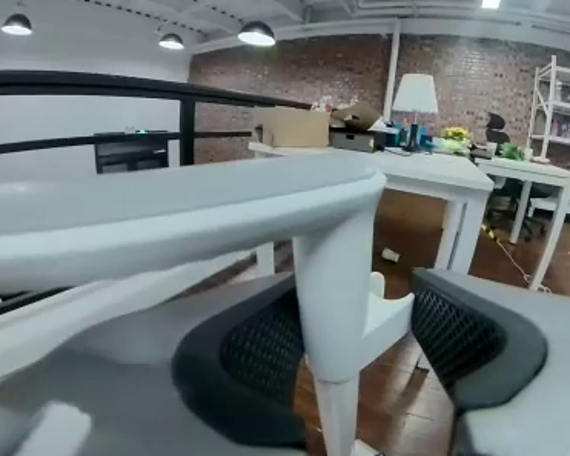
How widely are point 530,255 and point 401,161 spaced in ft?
5.894

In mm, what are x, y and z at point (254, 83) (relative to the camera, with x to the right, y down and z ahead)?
(-801, -2956, 4368)

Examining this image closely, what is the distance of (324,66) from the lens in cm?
333.0

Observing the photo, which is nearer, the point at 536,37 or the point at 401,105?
the point at 401,105

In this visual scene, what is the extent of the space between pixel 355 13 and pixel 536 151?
3440 mm

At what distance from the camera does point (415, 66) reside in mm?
2461

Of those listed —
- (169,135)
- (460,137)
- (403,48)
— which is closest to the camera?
(169,135)

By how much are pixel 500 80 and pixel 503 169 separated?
2.577 m

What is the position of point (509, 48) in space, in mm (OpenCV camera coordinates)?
(2945, -2304, 1500)

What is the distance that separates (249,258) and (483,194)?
1376mm

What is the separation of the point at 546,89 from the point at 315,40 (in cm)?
390.4

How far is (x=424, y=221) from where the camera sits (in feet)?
6.583

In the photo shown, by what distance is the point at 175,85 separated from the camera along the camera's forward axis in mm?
922

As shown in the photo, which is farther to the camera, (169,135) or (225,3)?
(225,3)

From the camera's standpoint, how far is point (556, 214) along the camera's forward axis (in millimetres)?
711

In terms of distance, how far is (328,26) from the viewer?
295.1 cm

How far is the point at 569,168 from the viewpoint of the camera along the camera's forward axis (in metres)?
1.588

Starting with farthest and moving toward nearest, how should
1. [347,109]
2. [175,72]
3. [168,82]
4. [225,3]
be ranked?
[175,72], [225,3], [168,82], [347,109]

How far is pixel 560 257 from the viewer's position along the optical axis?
45.65 inches

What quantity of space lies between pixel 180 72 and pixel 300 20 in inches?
140.73

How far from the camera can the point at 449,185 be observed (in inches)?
19.64

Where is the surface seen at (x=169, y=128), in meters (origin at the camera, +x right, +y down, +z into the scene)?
(-3.087, -2.355, 5.621)
